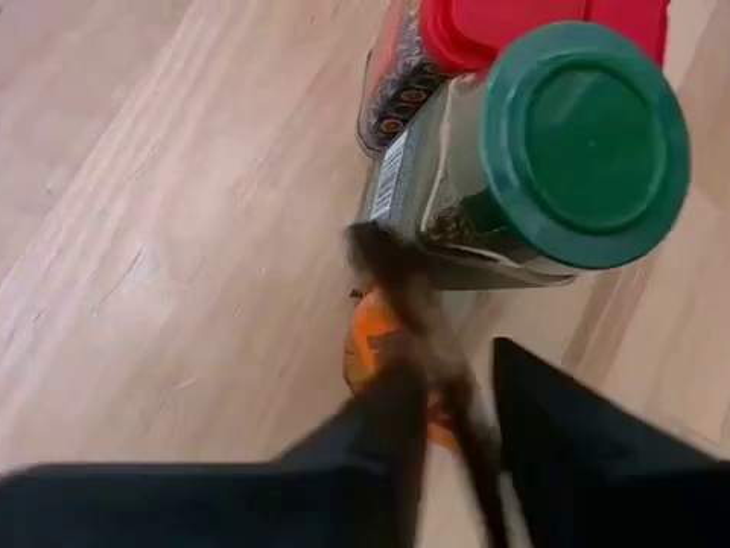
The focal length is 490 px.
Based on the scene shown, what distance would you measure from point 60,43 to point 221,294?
0.304 ft

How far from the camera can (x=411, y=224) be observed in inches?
4.41

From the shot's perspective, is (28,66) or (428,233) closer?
(428,233)

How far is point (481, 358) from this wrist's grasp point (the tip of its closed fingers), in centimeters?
8.7

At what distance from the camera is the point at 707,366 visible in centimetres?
21.6

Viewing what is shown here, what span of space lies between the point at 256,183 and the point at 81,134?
0.179 feet

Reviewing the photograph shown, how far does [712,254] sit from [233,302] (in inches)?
8.49

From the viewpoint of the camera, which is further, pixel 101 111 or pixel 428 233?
pixel 101 111

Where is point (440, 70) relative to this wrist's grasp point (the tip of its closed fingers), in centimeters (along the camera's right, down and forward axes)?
(-0.2, -6.7, 0.5)

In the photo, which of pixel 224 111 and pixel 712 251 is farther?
pixel 712 251

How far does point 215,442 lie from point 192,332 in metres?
0.037

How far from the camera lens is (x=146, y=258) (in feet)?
0.542

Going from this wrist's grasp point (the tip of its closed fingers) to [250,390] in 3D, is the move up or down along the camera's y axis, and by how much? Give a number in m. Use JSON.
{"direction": "down", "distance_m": 0.019}

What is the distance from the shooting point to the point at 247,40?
0.576 ft

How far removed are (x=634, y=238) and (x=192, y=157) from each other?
140 millimetres

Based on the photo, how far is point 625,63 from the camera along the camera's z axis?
0.085 m

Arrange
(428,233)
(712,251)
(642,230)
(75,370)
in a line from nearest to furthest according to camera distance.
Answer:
1. (642,230)
2. (428,233)
3. (75,370)
4. (712,251)

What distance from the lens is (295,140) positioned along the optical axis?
0.584 ft

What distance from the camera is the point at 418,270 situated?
119 millimetres

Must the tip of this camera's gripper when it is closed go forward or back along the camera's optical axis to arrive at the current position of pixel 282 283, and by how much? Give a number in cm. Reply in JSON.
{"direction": "forward", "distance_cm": 6.6}

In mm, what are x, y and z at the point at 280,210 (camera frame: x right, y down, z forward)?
(-29, -22, 176)

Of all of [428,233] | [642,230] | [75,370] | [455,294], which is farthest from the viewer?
[455,294]

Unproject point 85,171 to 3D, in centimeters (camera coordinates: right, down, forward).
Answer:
(-8.7, -3.2, 16.2)

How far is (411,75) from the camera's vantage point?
122 mm

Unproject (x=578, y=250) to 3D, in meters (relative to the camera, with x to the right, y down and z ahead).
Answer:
(0.036, -0.004, 0.081)

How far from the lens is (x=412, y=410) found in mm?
74

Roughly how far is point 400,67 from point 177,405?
0.409 ft
